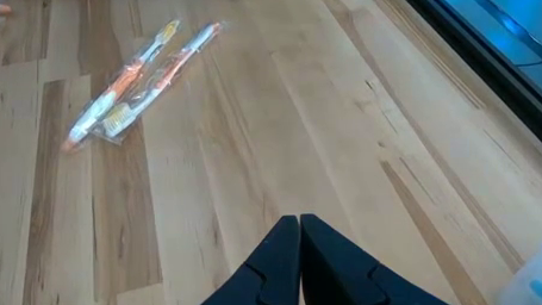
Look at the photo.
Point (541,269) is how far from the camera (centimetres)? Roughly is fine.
21

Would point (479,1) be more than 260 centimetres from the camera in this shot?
no

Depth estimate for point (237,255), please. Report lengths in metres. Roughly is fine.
0.26

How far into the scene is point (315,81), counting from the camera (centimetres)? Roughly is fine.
37

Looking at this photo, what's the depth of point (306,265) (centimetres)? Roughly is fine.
9

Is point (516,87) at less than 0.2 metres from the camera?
no

